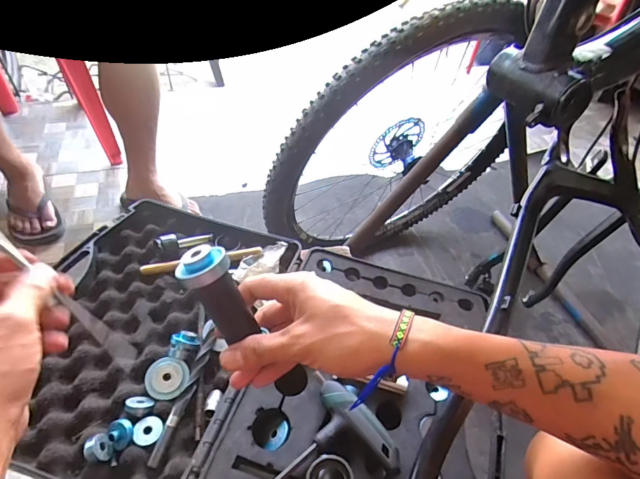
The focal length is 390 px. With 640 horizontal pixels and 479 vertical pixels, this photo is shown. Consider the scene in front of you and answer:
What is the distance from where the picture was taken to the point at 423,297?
0.486m

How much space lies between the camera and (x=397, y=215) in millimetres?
1168

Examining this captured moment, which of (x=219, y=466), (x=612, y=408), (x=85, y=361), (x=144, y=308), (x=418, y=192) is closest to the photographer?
(x=612, y=408)

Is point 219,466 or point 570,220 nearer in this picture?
point 219,466

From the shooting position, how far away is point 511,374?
0.243m

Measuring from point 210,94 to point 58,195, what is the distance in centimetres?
85.1

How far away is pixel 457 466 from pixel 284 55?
205.6cm

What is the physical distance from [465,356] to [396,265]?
887 millimetres

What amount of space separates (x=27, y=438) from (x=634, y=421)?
482 millimetres

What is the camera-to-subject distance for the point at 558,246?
4.548 feet

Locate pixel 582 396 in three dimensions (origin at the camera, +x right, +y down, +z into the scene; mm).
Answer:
(162, 97, 230)

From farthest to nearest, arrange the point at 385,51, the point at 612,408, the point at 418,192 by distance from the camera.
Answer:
the point at 418,192
the point at 385,51
the point at 612,408

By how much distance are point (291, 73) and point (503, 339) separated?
1961 millimetres

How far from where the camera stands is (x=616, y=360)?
9.38 inches

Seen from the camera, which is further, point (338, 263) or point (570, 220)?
point (570, 220)

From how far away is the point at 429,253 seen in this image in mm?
1168

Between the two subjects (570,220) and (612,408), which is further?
(570,220)

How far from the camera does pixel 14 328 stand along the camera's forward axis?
0.280m

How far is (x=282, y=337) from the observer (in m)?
0.287

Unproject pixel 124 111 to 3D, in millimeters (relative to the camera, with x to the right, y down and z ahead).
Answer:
(-510, -336, 1072)

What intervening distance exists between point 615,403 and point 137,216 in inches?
22.27

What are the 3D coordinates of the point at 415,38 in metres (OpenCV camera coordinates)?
(0.140, -0.295, 0.569)

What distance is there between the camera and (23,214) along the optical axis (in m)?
1.145
